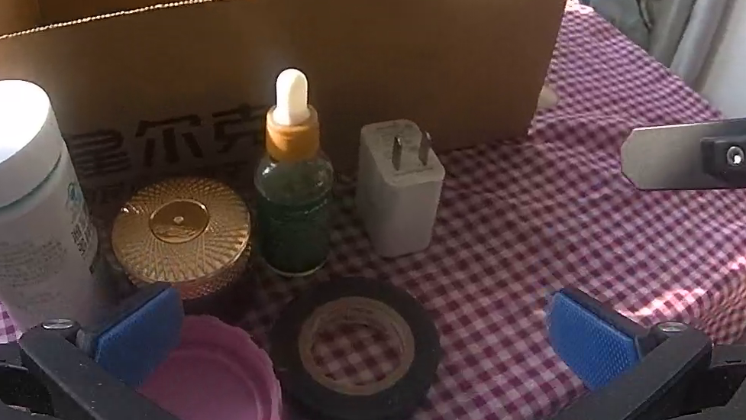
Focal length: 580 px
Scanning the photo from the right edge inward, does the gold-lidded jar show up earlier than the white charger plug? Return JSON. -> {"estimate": "no"}
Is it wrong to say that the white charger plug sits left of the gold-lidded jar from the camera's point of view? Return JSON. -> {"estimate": "yes"}
